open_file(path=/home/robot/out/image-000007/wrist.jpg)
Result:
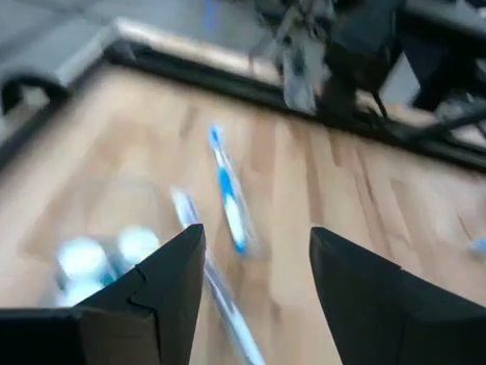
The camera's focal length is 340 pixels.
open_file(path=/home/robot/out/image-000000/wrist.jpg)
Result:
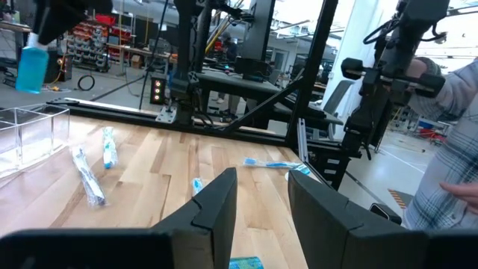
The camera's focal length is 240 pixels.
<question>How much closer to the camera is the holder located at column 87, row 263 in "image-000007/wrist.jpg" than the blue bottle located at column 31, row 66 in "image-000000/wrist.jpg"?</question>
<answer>181 mm</answer>
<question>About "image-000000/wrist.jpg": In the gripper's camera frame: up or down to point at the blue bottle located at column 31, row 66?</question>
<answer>up</answer>
